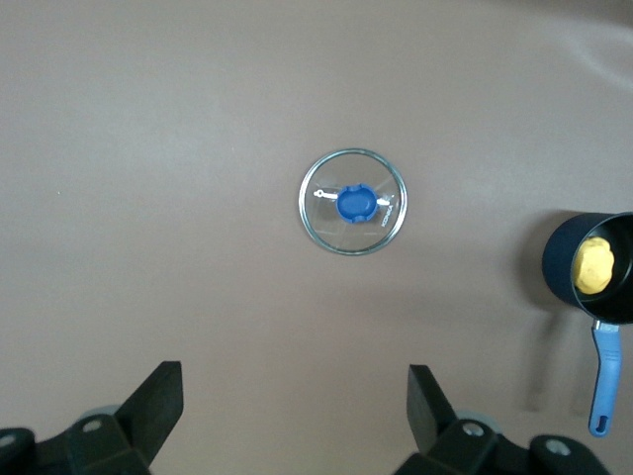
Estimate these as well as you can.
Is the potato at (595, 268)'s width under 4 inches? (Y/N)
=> Y
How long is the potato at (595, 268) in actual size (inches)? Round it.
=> Maybe 4 inches.
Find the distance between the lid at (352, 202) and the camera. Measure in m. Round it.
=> Roughly 0.58 metres from the viewpoint.
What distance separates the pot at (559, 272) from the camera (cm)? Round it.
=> Maybe 59 centimetres.
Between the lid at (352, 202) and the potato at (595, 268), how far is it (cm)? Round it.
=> About 40 centimetres.
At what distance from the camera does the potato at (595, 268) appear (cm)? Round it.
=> Depth: 60 centimetres.
